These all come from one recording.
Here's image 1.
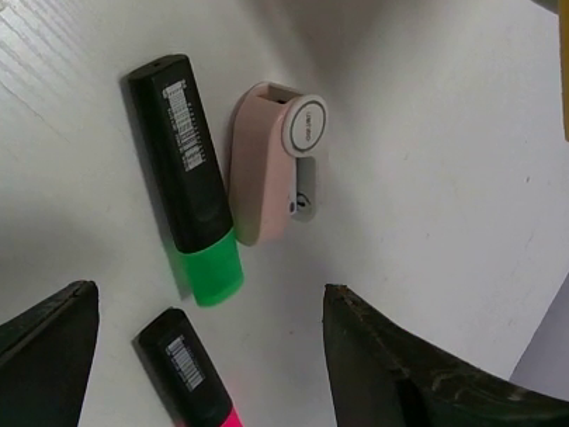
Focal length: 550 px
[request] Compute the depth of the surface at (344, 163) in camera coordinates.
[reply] 11.9 in
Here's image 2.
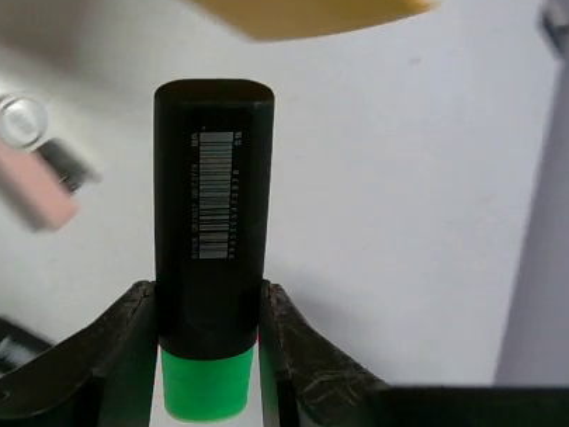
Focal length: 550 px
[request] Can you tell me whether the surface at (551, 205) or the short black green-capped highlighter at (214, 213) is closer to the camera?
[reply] the short black green-capped highlighter at (214, 213)
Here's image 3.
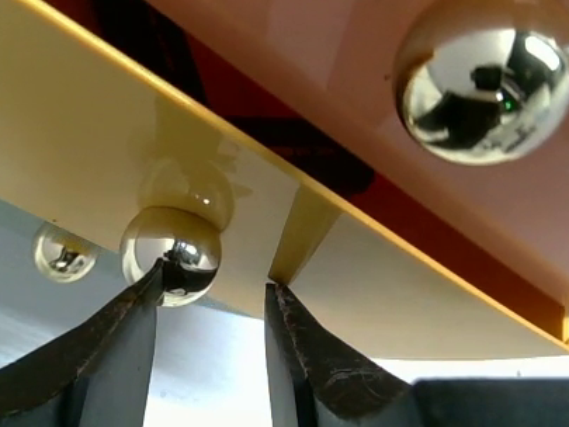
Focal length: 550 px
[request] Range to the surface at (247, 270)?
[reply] 6.0 in
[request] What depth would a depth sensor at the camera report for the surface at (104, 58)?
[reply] 3.5 in
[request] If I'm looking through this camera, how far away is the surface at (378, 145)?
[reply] 4.2 in
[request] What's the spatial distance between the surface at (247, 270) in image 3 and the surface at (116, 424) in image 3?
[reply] 2.4 in
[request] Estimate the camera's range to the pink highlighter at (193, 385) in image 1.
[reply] 9.7 in
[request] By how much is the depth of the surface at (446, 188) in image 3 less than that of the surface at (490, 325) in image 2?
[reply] 25.3 in
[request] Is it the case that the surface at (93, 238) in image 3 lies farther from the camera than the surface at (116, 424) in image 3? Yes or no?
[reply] yes
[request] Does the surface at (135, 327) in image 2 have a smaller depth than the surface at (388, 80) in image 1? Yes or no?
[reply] yes
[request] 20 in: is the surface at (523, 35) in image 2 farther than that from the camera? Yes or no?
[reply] yes
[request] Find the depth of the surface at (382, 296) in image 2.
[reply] 21.2 in
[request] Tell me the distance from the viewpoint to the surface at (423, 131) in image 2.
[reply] 22.0 in
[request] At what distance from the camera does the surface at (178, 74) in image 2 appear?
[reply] 12.9 in
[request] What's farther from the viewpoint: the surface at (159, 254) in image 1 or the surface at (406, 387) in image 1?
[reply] the surface at (159, 254) in image 1
